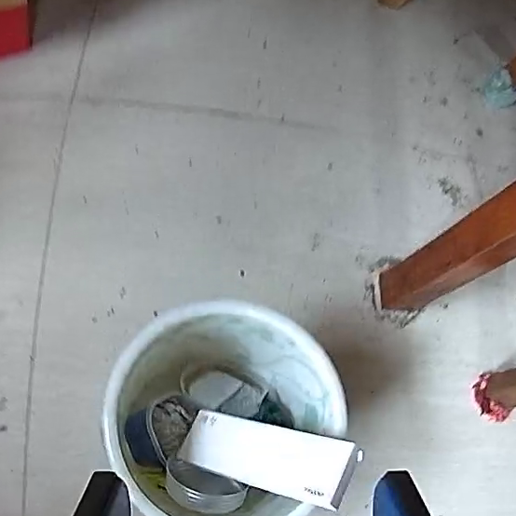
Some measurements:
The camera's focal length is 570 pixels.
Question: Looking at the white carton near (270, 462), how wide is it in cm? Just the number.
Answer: 4.6

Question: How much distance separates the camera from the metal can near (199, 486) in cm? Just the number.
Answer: 44.3

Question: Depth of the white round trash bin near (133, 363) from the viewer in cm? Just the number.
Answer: 40.6

